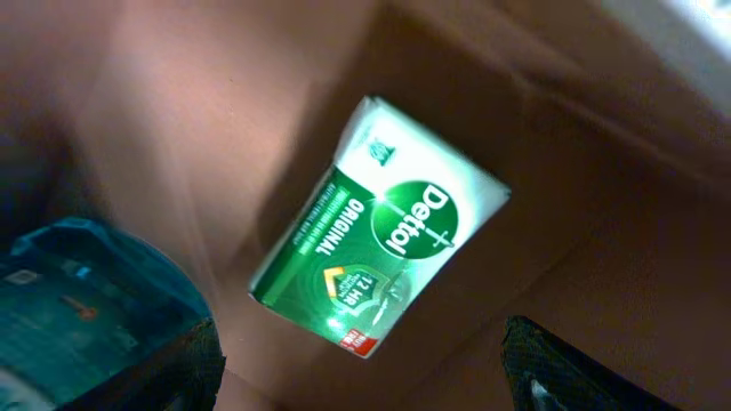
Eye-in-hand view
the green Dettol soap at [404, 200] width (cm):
4.9
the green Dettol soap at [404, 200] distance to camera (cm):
11.8
